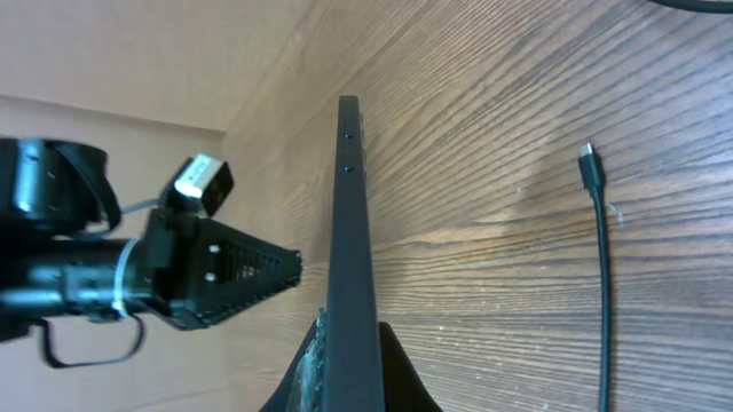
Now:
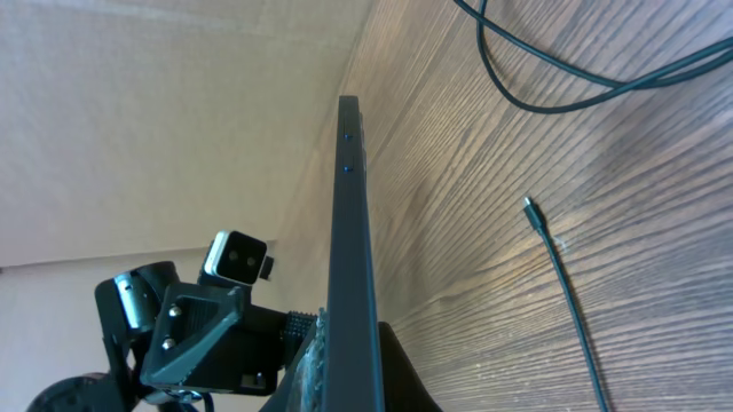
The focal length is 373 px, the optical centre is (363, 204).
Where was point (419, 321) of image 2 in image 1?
[381, 260]
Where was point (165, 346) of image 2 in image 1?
moved
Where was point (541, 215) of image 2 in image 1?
[601, 172]
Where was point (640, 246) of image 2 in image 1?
out of view
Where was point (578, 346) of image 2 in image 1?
[591, 343]
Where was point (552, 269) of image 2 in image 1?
[591, 244]
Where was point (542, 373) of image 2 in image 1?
[525, 359]
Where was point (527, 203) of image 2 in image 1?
[588, 151]
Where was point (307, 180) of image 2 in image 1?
[280, 67]
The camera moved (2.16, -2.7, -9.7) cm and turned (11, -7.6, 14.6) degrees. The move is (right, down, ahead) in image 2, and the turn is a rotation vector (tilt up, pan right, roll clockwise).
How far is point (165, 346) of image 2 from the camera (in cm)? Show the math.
Same point in image 1: it moved, so can't triangulate
Estimated depth ≈ 23.8 cm
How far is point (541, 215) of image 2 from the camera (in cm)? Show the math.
Same point in image 1: (601, 172)
Lens distortion: small
Corrected for the turn = (601, 172) rotated by (-11, 7.6, -14.6) degrees = (664, 173)
Disparity in x = 664 − 541 = 123 px
Pixels from centre = 664 − 363 = 301 px
Depth = (focal length × move right − pixels from centre × move ahead) / disparity = (373 × 2.16 − 301 × (-9.7)) / 123 = (805.68 − (-2919.7)) / 123 = 3725.38 / 123 = 30.3 cm
